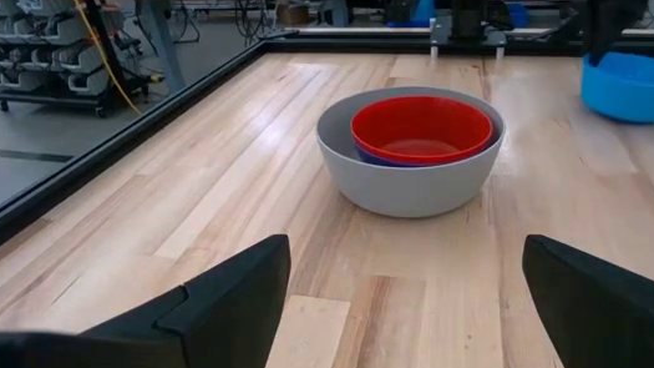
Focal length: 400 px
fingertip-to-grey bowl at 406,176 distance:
183 millimeters.
